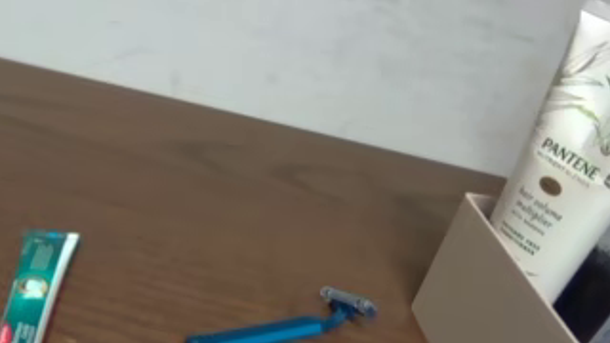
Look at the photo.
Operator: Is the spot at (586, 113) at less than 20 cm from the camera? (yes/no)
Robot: No
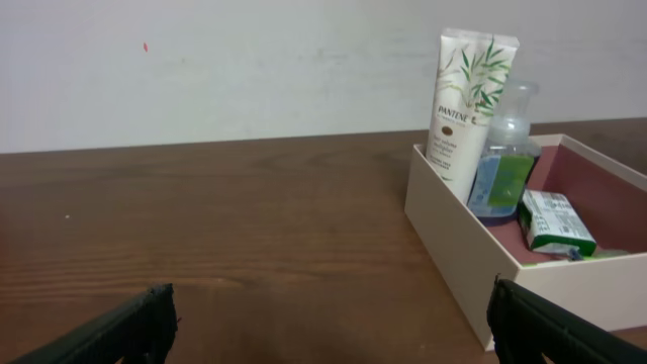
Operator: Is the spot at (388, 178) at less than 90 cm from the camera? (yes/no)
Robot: Yes
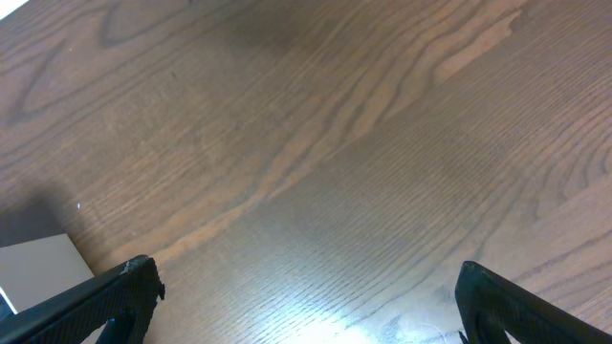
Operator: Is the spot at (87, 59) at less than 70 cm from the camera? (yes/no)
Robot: Yes
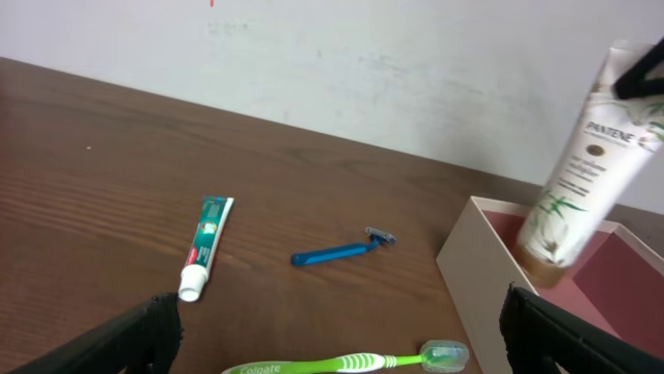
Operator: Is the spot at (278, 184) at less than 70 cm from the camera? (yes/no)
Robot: Yes
